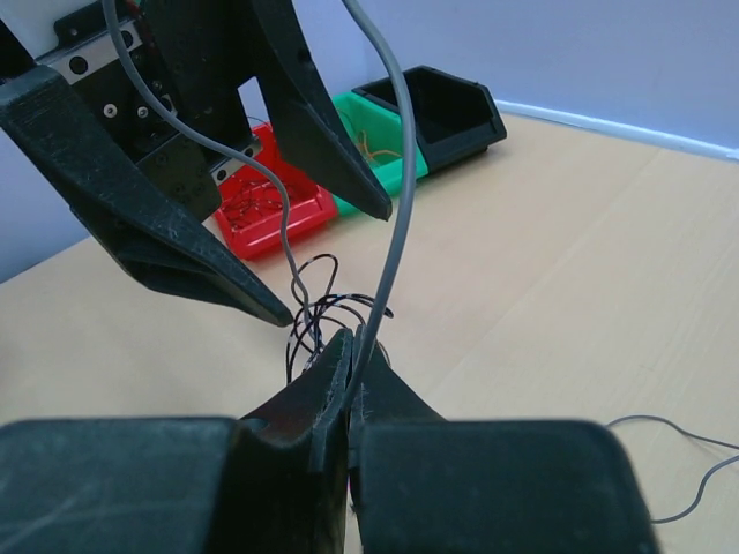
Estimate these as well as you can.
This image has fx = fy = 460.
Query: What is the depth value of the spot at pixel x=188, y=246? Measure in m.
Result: About 0.171 metres.
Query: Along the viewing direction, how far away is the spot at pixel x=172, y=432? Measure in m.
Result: About 0.033 metres.
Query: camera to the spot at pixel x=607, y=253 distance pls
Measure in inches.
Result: About 16.7 inches.
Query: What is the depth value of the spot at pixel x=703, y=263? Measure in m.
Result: About 0.396 metres.
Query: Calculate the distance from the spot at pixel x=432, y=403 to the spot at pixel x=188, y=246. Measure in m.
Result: About 0.227 metres.
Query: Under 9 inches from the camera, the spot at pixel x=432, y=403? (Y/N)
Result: N.
